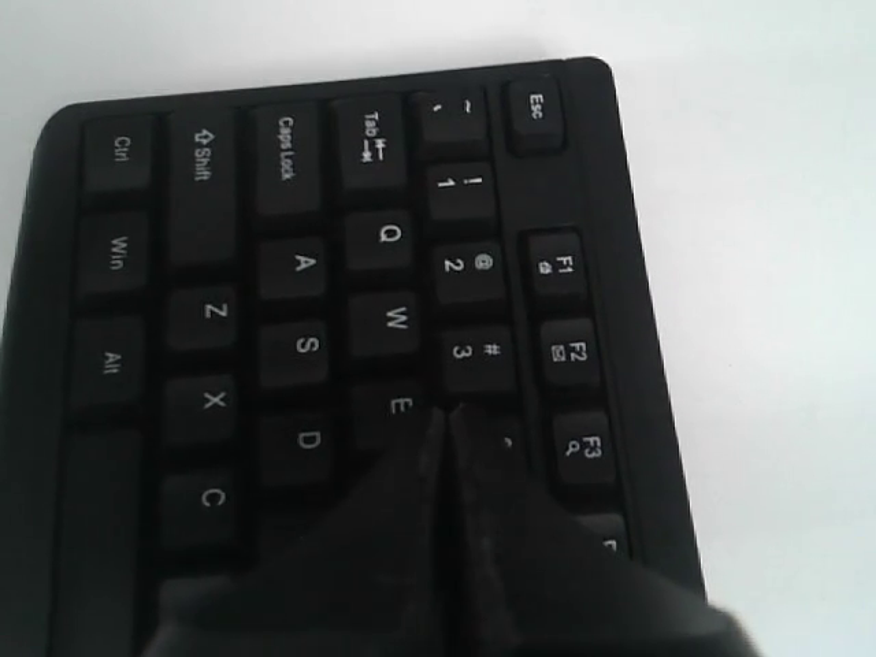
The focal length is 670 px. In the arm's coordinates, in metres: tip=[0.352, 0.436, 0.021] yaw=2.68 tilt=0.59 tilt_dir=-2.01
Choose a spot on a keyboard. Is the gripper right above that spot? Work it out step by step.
Keyboard: pixel (260, 274)
Spot straight below the gripper: (444, 488)
Gap right in the image ≈ -0.040 m
Gap up in the image ≈ 0.044 m
Image right, in the arm's axes = (cos(yaw), sin(yaw)) = (cos(2.68), sin(2.68)) = (-0.895, 0.445)
Image up, in the arm's axes = (-sin(yaw), cos(yaw)) = (-0.445, -0.895)
Move = gap right · image right + gap up · image up = -0.040 · (-0.895, 0.445) + 0.044 · (-0.445, -0.895) = (0.016, -0.057) m
Goal = tip + move = (0.352, 0.436) + (0.016, -0.057) = (0.368, 0.379) m
Length of the move = √(0.016² + (-0.057)²) = 0.059 m
Lined up (within 0.02 m)? 0.059 ≥ 0.02, so no
